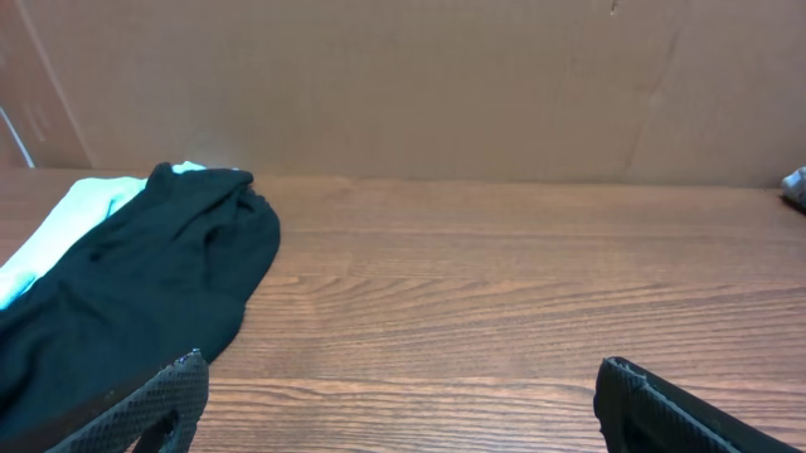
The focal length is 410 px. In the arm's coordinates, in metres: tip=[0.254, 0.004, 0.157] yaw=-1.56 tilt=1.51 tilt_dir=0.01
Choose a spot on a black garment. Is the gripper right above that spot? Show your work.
Black garment: at (139, 300)
Where the gripper would land: below the image
Gap right in the image: about -0.204 m
Gap up in the image: about 0.186 m
Image right, in the arm's axes = (cos(yaw), sin(yaw)) = (cos(-1.56), sin(-1.56)) = (0.011, -1.000)
Image up, in the arm's axes = (-sin(yaw), cos(yaw)) = (1.000, 0.011)
Move = gap right * image right + gap up * image up = -0.204 * (0.011, -1.000) + 0.186 * (1.000, 0.011) = (0.184, 0.206) m
Target = tip + move = (0.254, 0.004) + (0.184, 0.206) = (0.438, 0.210) m
Length of the move = sqrt(0.184^2 + 0.206^2) = 0.276 m
Lined up (within 0.02 m)? 0.276 >= 0.02, so no
